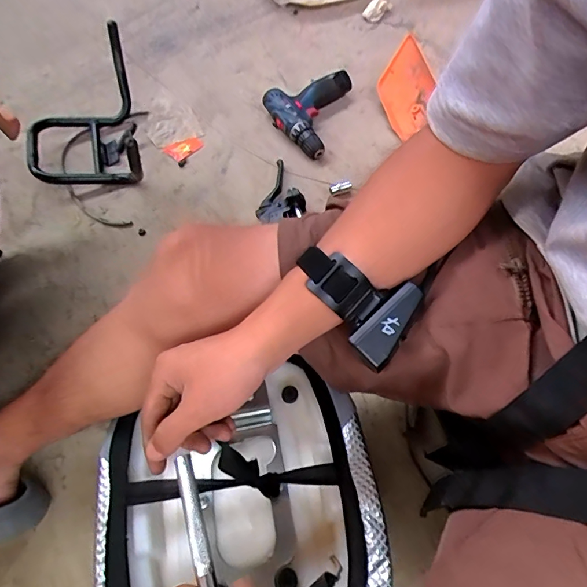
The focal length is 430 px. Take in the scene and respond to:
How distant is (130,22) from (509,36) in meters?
1.073

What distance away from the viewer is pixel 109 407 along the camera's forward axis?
1.453ft

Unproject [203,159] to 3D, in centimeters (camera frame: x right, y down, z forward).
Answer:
(-17.9, -26.7, 84.8)

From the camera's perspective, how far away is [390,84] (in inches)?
35.17

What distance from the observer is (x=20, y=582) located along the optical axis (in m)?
0.506

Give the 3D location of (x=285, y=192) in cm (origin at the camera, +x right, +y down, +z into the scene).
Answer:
(-1.5, -18.6, 78.4)

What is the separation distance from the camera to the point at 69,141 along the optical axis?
2.826ft

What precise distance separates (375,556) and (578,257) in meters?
0.311

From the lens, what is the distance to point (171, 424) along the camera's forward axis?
0.304 m

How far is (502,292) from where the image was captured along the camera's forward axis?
0.312 metres

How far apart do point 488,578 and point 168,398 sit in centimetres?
25.1

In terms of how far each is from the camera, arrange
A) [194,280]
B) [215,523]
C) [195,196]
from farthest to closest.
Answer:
[195,196], [215,523], [194,280]

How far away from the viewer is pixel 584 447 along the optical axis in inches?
10.69

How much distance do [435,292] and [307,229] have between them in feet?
0.402

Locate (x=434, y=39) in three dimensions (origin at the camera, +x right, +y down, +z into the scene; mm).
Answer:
(341, -615, 1030)

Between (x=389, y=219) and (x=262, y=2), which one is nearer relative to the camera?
(x=389, y=219)

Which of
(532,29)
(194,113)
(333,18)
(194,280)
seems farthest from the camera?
(333,18)

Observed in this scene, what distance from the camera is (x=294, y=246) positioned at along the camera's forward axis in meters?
0.371

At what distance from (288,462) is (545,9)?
0.458 metres

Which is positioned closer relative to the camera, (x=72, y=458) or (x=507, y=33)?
(x=507, y=33)

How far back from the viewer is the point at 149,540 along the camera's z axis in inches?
16.24

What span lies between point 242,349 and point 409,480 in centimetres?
35.9

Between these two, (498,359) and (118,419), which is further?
(118,419)
